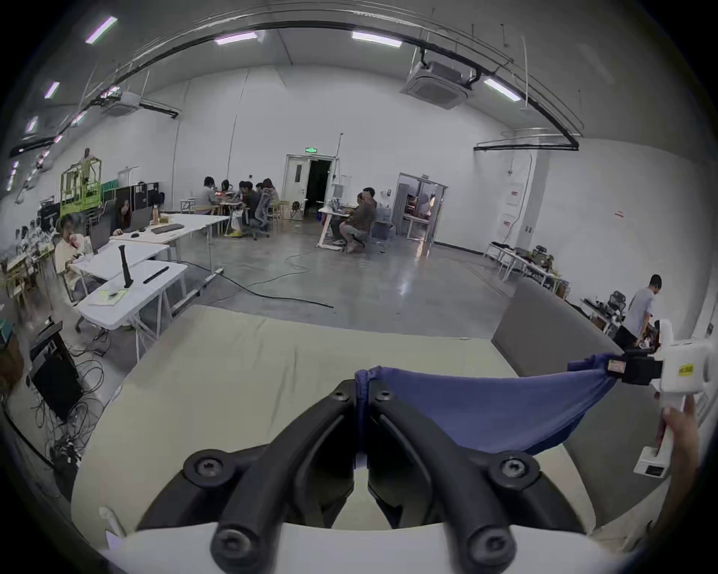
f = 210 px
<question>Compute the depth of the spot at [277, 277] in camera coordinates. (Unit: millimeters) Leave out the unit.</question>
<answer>2674</answer>
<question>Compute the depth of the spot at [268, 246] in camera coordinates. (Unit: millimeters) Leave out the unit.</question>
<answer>3720</answer>
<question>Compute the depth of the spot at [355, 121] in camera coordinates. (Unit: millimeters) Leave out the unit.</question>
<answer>5167</answer>
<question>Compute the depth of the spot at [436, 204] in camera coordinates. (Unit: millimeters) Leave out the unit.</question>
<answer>6518</answer>
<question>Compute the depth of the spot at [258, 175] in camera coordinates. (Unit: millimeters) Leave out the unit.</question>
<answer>5633</answer>
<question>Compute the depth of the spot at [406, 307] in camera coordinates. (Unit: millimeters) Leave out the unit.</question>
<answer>2596</answer>
